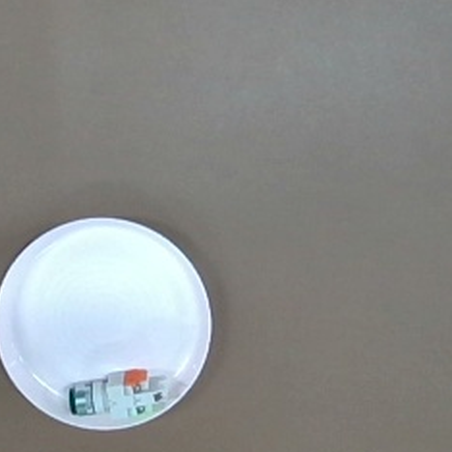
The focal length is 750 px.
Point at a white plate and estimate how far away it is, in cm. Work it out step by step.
Position in the image: (105, 298)
Opposite edges: (103, 219), (103, 429)
Size in pixels = 429 - 219 = 210 px
True size ≈ 18.1 cm
Depth = focal length · true size / size in pixels = 750 · 18.1 / 210 = 64.6 cm
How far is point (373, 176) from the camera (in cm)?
63.3
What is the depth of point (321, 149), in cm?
63.2
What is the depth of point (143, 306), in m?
0.641
